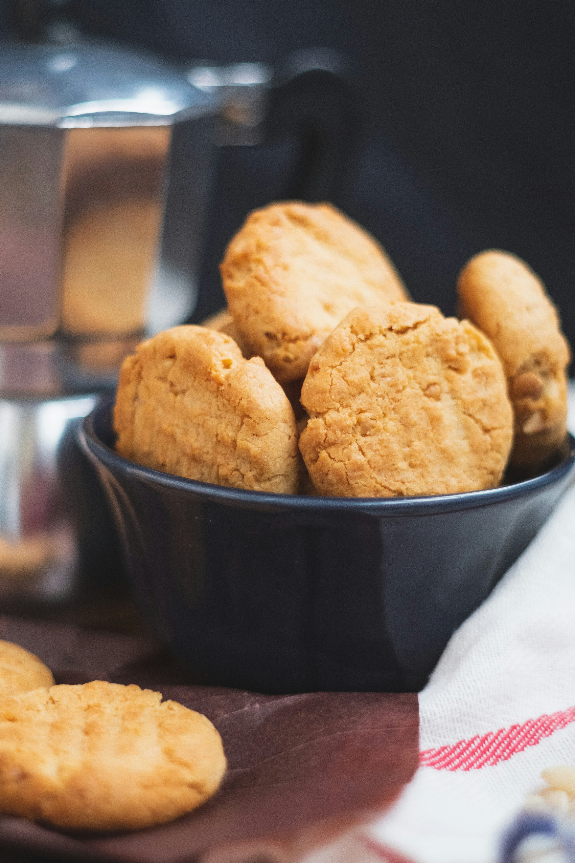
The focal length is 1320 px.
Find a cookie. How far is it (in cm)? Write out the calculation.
Position in the image: (404, 406)
Edges: (306, 408), (509, 405)
Apparent span = sqrt((509 - 306)^2 + (408 - 405)^2) = 203 px
Real span ≈ 5.2 cm
Distance from the camera = focal length * real span / apparent span = 1320 * 5.2 / 203 = 33.8 cm
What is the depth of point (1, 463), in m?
0.42
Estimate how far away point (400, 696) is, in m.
0.35
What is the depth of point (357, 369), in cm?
33.4
